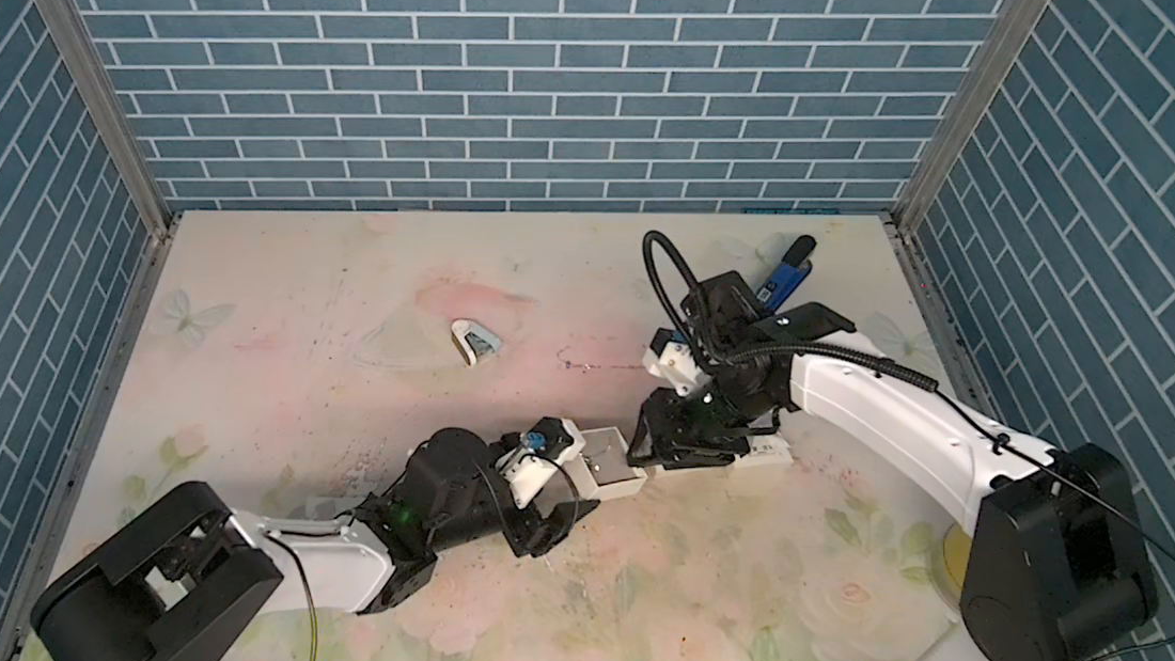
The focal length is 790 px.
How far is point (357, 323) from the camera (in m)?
1.109
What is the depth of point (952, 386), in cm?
106.6
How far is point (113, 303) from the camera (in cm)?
114.7
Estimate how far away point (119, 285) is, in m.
1.165
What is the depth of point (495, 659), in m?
0.825
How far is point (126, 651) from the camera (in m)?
0.444
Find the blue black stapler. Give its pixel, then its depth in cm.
(795, 267), 111.9 cm
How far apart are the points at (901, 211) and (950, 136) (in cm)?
16.3
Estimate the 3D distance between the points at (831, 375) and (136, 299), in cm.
100.6
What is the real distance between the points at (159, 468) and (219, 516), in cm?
52.6
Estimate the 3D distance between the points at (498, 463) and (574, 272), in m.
0.434
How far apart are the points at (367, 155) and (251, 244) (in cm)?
22.8
